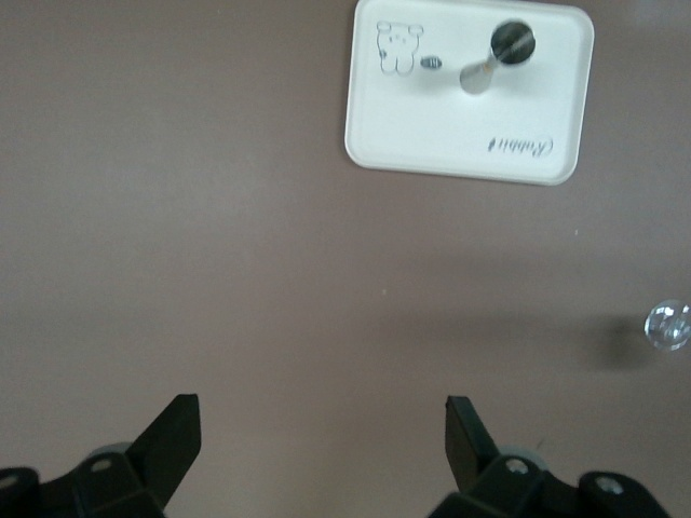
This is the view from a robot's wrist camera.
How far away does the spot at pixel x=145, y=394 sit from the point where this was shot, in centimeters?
57.7 centimeters from the camera.
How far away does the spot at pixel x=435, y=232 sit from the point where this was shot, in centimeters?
56.3 centimeters from the camera.
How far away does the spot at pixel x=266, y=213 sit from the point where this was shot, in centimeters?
55.4 centimeters from the camera.
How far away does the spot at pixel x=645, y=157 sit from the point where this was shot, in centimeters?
55.9 centimeters from the camera.
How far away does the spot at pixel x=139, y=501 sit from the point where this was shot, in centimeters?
8.5 centimeters from the camera.
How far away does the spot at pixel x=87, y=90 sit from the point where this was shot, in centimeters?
52.8 centimeters from the camera.
